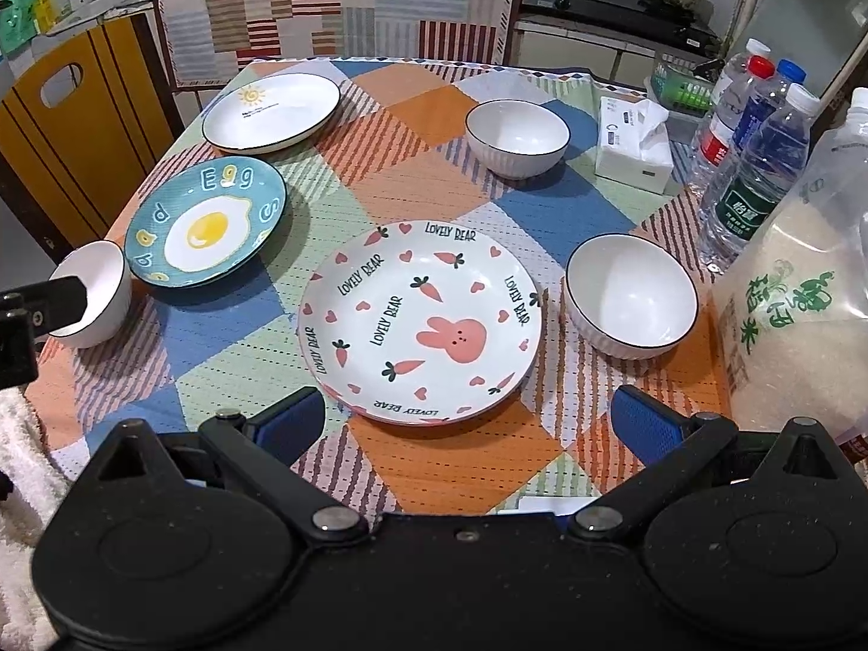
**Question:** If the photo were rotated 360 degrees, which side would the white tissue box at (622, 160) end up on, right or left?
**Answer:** right

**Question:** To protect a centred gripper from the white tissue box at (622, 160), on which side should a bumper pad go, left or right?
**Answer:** right

